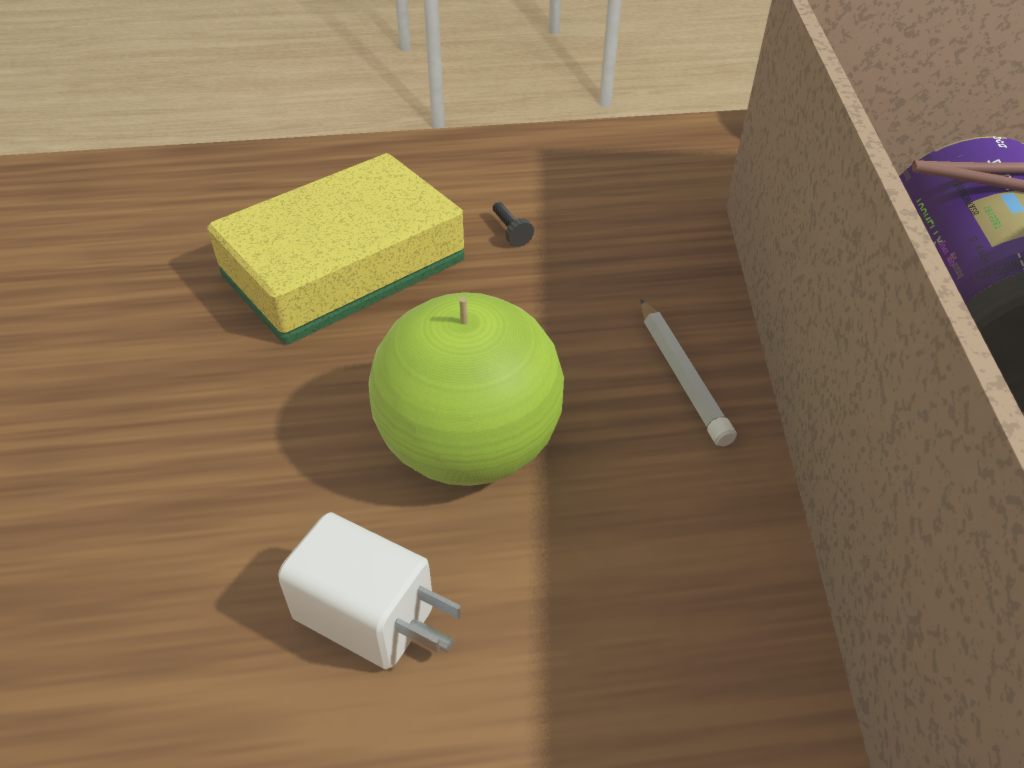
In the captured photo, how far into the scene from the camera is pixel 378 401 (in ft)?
0.98

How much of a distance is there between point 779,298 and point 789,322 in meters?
0.02

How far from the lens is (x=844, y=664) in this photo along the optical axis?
0.912 feet

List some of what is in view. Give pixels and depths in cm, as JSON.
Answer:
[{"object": "bolt", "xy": [515, 229], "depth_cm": 42.0}, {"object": "pencil", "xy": [689, 378], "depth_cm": 35.5}]

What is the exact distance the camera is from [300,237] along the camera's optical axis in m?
0.38

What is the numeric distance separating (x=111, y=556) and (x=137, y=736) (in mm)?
69

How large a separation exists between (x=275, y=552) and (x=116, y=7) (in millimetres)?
2398

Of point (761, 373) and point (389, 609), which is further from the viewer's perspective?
point (761, 373)

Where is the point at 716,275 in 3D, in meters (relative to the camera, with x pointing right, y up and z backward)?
(0.099, 0.053, -0.415)

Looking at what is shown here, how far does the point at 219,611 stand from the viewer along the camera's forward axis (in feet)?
0.95

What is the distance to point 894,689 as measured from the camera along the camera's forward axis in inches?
9.49

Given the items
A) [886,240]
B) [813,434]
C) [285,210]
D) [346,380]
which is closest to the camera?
[886,240]

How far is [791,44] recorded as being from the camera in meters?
0.35

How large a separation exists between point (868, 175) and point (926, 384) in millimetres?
77

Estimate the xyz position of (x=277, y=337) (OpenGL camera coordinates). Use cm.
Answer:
(-10.4, 2.1, -38.0)

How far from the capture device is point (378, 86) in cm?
196.1

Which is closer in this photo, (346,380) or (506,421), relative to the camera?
(506,421)

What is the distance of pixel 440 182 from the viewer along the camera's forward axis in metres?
0.47
